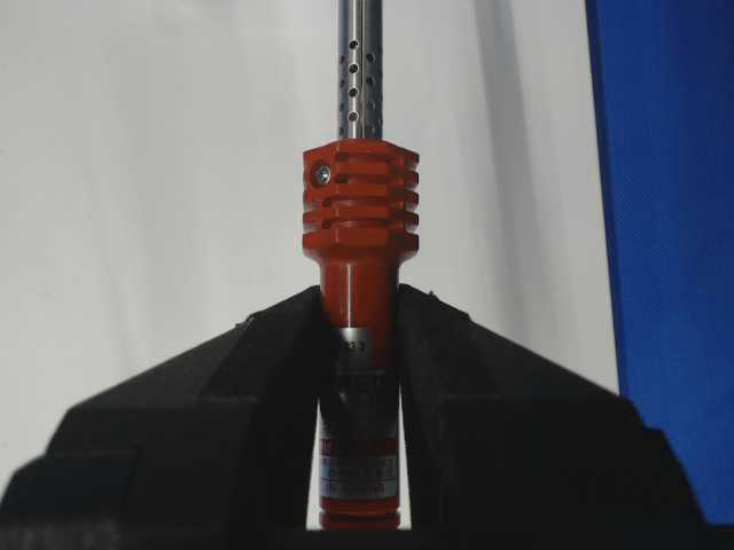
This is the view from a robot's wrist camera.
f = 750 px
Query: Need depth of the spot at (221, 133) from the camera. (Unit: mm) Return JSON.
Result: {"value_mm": 250}
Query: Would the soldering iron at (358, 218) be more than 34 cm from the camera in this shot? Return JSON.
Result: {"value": false}
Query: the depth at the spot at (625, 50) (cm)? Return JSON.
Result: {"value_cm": 27.0}
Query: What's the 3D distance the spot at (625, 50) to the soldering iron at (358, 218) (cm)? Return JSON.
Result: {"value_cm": 17.5}
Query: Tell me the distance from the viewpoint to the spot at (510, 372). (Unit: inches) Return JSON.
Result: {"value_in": 3.6}
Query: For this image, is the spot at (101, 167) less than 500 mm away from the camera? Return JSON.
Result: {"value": true}
